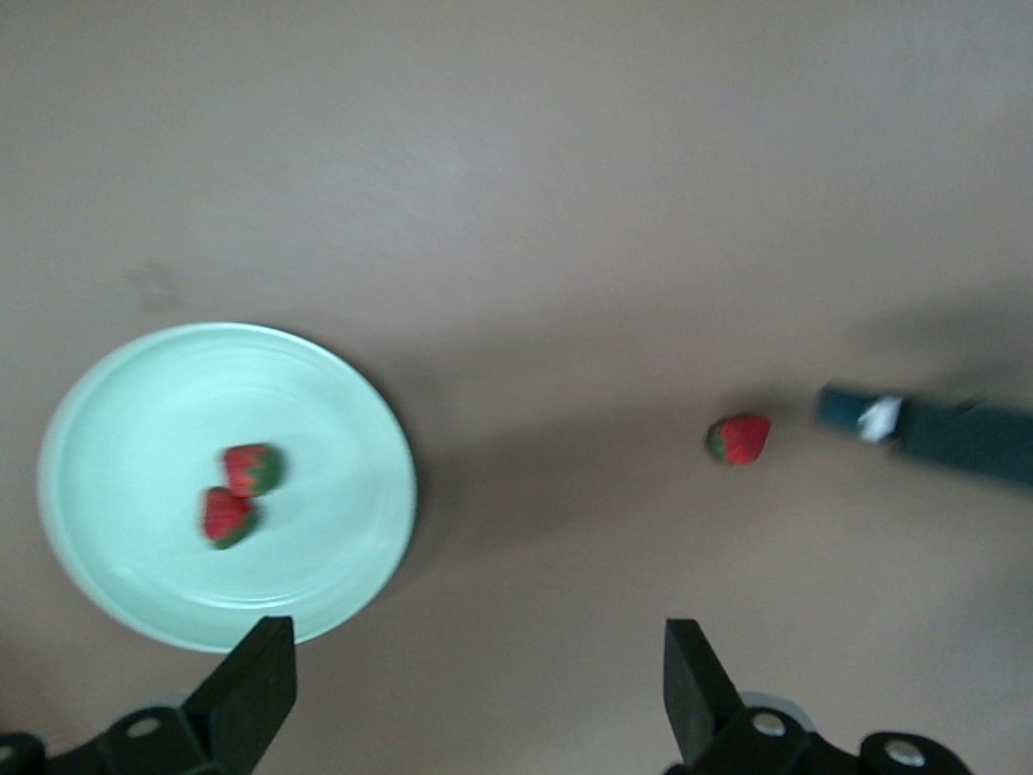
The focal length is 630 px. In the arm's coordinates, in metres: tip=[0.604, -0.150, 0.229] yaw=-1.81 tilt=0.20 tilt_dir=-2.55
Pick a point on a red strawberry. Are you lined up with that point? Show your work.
Red strawberry: at (231, 517)
Going straight down, the gripper lands at: (449, 414)
Offset right in the picture ≈ -0.127 m
Offset up in the picture ≈ -0.048 m
Picture right, in the arm's axes = (cos(yaw), sin(yaw)) = (cos(-1.81), sin(-1.81)) = (-0.237, -0.972)
Picture up, in the arm's axes = (-sin(yaw), cos(yaw)) = (0.972, -0.237)
Move = offset right * picture right + offset up * picture up = -0.127 * (-0.237, -0.972) + (-0.048) * (0.972, -0.237) = (-0.017, 0.135) m
New position = tip + move = (0.604, -0.150) + (-0.017, 0.135) = (0.587, -0.015) m
Distance to move = sqrt((-0.017)^2 + 0.135^2) = 0.136 m
Lined up (within 0.02 m)? 0.136 >= 0.02, so no
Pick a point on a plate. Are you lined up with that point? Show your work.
Plate: at (138, 435)
Going straight down, the gripper lands at: (449, 414)
Offset right in the picture ≈ -0.179 m
Offset up in the picture ≈ 0.000 m
Picture right, in the arm's axes = (cos(yaw), sin(yaw)) = (cos(-1.81), sin(-1.81)) = (-0.237, -0.972)
Picture up, in the arm's axes = (-sin(yaw), cos(yaw)) = (0.972, -0.237)
Move = offset right * picture right + offset up * picture up = -0.179 * (-0.237, -0.972) + 0.000 * (0.972, -0.237) = (0.042, 0.174) m
New position = tip + move = (0.604, -0.150) + (0.042, 0.174) = (0.646, 0.024) m
Distance to move = sqrt(0.042^2 + 0.174^2) = 0.179 m
Lined up (within 0.02 m)? 0.179 >= 0.02, so no
